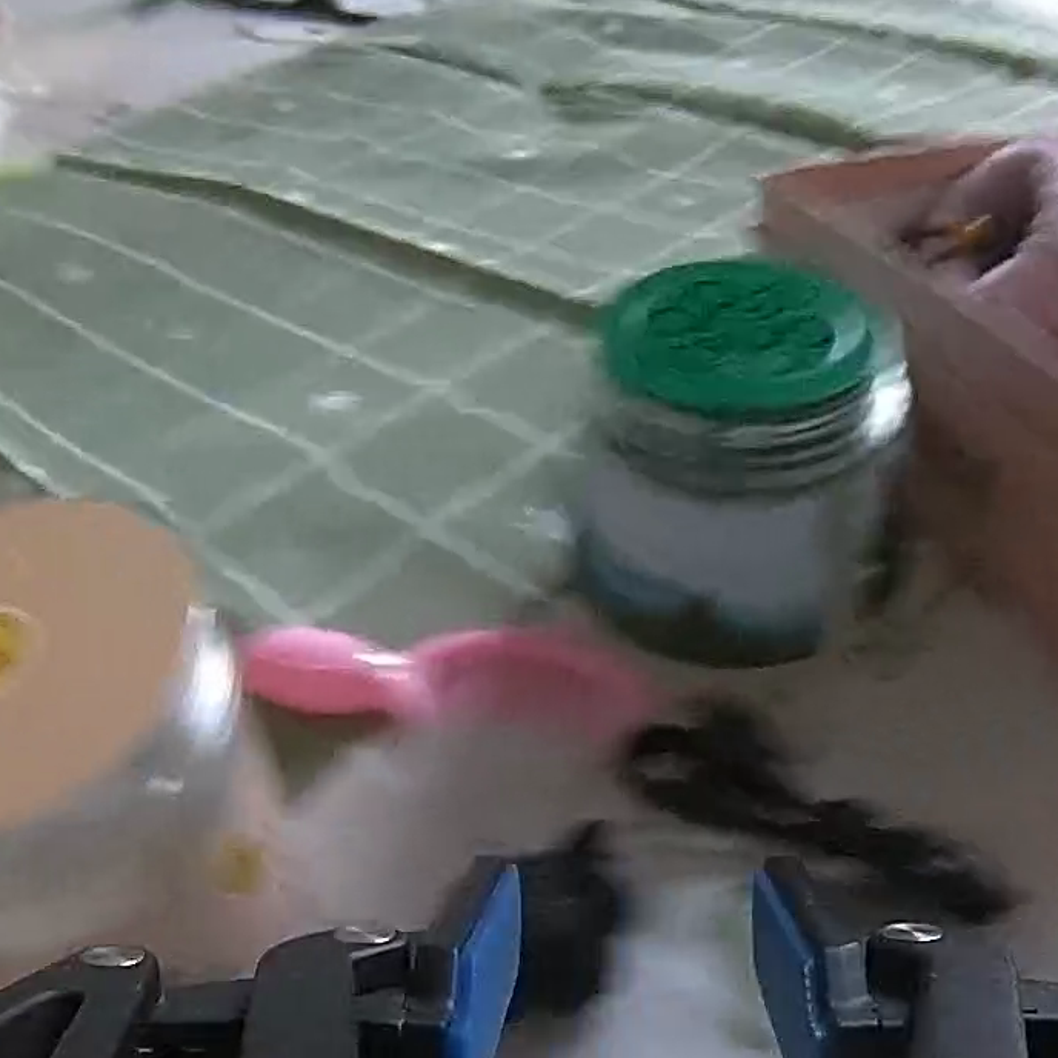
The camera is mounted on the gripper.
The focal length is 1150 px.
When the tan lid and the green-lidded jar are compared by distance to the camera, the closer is the tan lid.
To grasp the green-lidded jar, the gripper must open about 68 mm.
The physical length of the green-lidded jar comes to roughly 98 mm.
